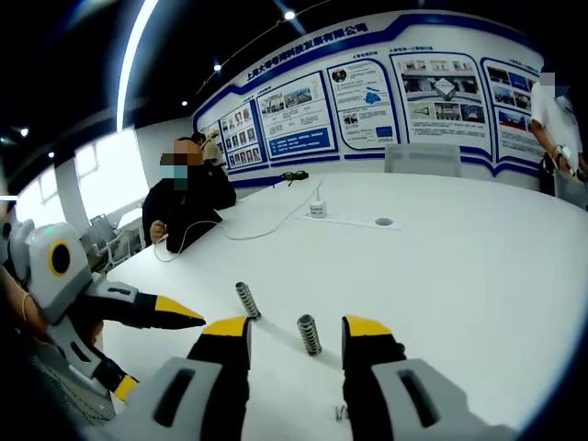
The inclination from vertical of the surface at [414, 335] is 90 deg.
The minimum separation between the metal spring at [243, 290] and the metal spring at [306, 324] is 8 centimetres.
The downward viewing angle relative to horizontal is 21 deg.
